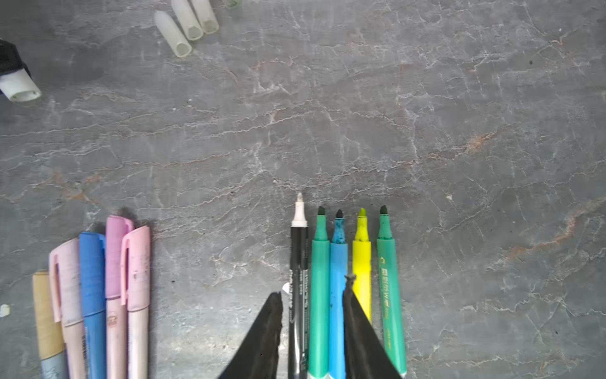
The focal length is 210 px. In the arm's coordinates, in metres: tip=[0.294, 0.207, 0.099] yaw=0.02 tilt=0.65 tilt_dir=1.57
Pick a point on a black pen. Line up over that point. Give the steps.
Black pen: pixel (300, 258)
Spot straight below the gripper: (307, 268)
Gap right in the image ≈ -0.006 m
Gap up in the image ≈ 0.007 m
Image right, in the arm's axes = (cos(yaw), sin(yaw)) = (cos(0.02), sin(0.02)) = (1.000, 0.020)
Image up, in the arm's axes = (-sin(yaw), cos(yaw)) = (-0.020, 1.000)
Move = gap right · image right + gap up · image up = -0.006 · (1.000, 0.020) + 0.007 · (-0.020, 1.000) = (-0.006, 0.007) m
Goal = tip + move = (0.294, 0.207) + (-0.006, 0.007) = (0.288, 0.214) m
Distance to move = √((-0.006)² + 0.007²) = 0.009 m
Lined up already (within 0.02 m)? 0.009 < 0.02, so yes
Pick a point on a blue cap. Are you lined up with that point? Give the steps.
Blue cap: pixel (91, 240)
Spot straight below the gripper: (307, 268)
Gap right in the image ≈ -0.167 m
Gap up in the image ≈ 0.022 m
Image right, in the arm's axes = (cos(yaw), sin(yaw)) = (cos(0.02), sin(0.02)) = (1.000, 0.020)
Image up, in the arm's axes = (-sin(yaw), cos(yaw)) = (-0.020, 1.000)
Move = gap right · image right + gap up · image up = -0.167 · (1.000, 0.020) + 0.022 · (-0.020, 1.000) = (-0.167, 0.019) m
Goal = tip + move = (0.294, 0.207) + (-0.167, 0.019) = (0.127, 0.226) m
Distance to move = √((-0.167)² + 0.019²) = 0.168 m
Lined up (within 0.02 m)? 0.168 ≥ 0.02, so no
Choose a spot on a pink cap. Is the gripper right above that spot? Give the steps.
Pink cap: pixel (135, 254)
Spot straight below the gripper: (307, 268)
Gap right in the image ≈ -0.132 m
Gap up in the image ≈ 0.012 m
Image right, in the arm's axes = (cos(yaw), sin(yaw)) = (cos(0.02), sin(0.02)) = (1.000, 0.020)
Image up, in the arm's axes = (-sin(yaw), cos(yaw)) = (-0.020, 1.000)
Move = gap right · image right + gap up · image up = -0.132 · (1.000, 0.020) + 0.012 · (-0.020, 1.000) = (-0.132, 0.009) m
Goal = tip + move = (0.294, 0.207) + (-0.132, 0.009) = (0.162, 0.216) m
Distance to move = √((-0.132)² + 0.009²) = 0.132 m
Lined up (within 0.02 m)? 0.132 ≥ 0.02, so no
